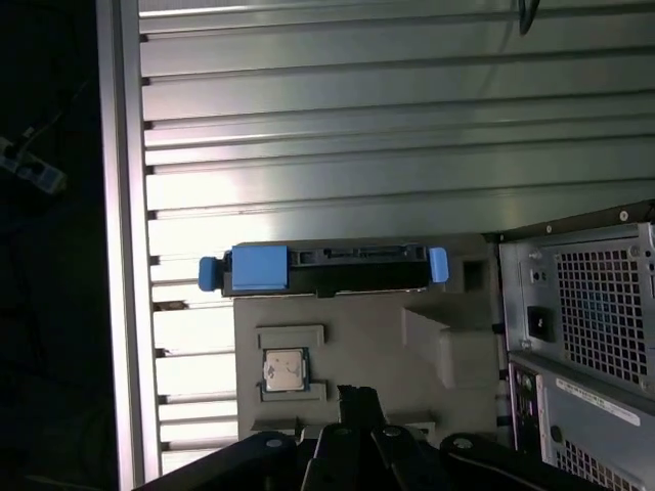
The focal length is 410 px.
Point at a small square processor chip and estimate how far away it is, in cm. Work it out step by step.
Location: (286, 368)
Edges: (263, 370), (307, 370)
Apparent size = 307 - 263 = 44 px
Real size ≈ 3.6 cm
Depth = focal length * real size / apparent size = 410 * 3.6 / 44 = 33.5 cm
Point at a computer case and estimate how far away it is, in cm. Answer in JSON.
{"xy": [583, 308], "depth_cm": 25.8}
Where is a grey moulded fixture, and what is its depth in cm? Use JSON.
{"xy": [348, 332], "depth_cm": 34.1}
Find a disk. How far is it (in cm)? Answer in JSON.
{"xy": [328, 268], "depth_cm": 19.6}
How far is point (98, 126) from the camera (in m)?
1.172
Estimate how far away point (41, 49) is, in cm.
118.0
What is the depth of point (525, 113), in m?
0.361
